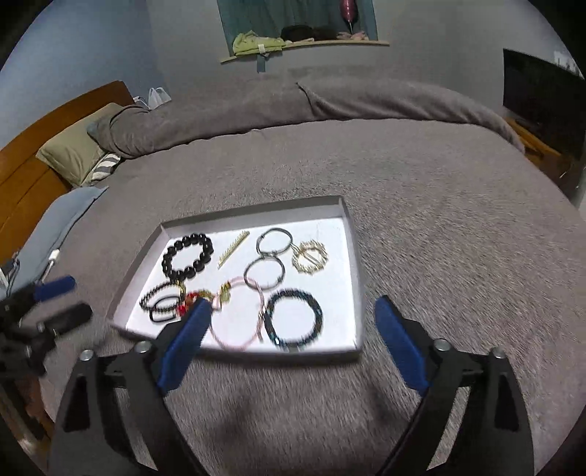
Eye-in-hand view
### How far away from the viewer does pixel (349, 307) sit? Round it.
0.20 m.

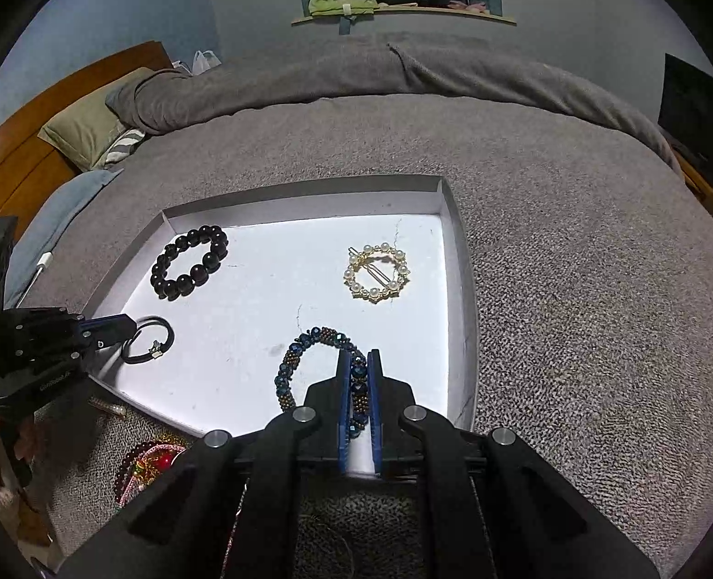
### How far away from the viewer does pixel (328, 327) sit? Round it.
0.16 m.

